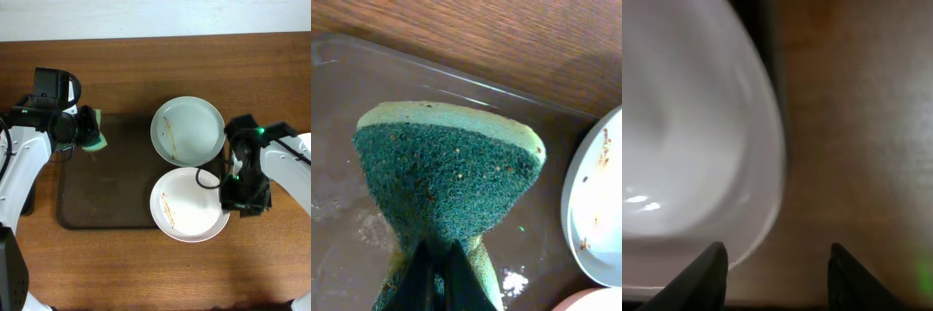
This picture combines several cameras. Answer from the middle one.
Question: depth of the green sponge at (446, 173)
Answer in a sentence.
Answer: Looking through the camera, the green sponge at (446, 173) is about 8.5 centimetres away.

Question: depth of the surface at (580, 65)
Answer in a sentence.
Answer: Looking through the camera, the surface at (580, 65) is about 26.7 centimetres away.

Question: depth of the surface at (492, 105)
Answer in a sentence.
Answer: Looking through the camera, the surface at (492, 105) is about 23.3 centimetres away.

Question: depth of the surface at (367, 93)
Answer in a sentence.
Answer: Looking through the camera, the surface at (367, 93) is about 18.9 centimetres away.

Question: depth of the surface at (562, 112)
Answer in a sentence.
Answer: Looking through the camera, the surface at (562, 112) is about 26.1 centimetres away.

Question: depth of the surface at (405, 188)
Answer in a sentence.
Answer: Looking through the camera, the surface at (405, 188) is about 8.6 centimetres away.

